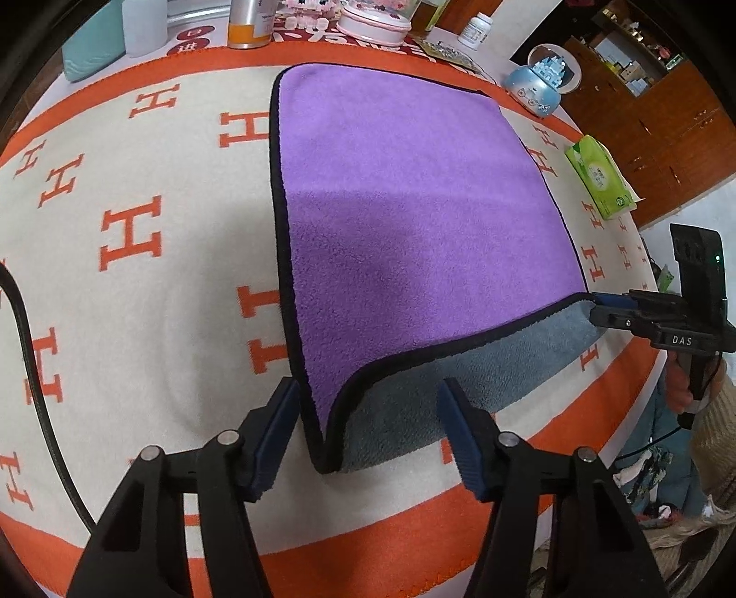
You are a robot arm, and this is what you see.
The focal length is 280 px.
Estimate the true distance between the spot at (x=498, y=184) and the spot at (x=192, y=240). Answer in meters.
Roughly 0.247 m.

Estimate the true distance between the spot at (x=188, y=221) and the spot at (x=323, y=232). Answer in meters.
Roughly 0.081 m.

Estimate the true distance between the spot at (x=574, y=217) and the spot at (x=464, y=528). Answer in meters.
Roughly 0.360 m.

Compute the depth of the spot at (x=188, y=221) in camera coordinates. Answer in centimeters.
Approximately 13.4 cm.

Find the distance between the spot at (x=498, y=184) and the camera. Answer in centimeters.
About 22.0 cm.

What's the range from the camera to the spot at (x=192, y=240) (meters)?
Depth: 0.133 m.

